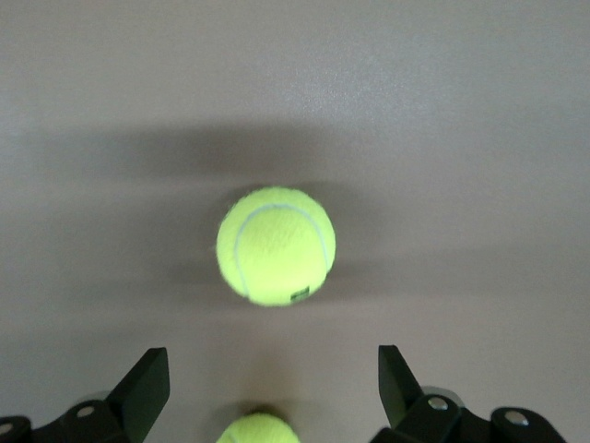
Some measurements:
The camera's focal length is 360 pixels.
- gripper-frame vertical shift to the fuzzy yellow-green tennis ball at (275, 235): 51 millimeters up
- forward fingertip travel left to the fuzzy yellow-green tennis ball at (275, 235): 26 millimeters
